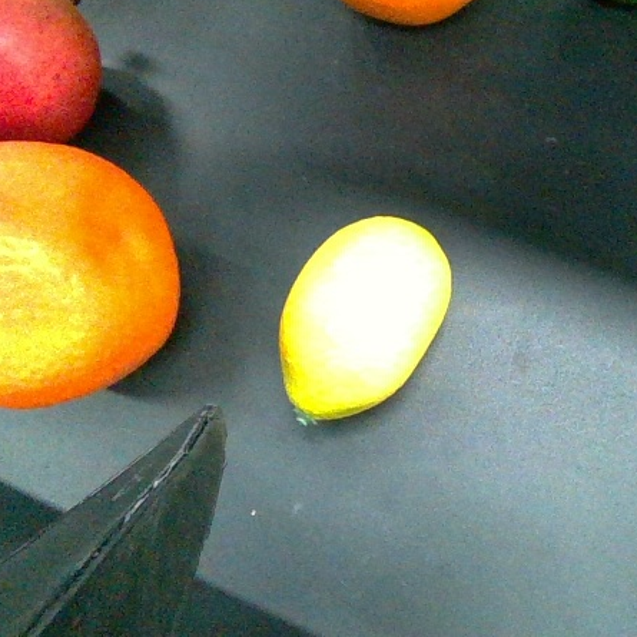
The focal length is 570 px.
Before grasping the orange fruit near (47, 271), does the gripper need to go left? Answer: yes
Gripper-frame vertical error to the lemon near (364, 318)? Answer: Go 36 millimeters down.
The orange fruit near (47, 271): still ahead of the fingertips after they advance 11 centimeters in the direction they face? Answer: no
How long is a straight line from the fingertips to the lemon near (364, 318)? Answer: 104 millimeters from the fingertips.
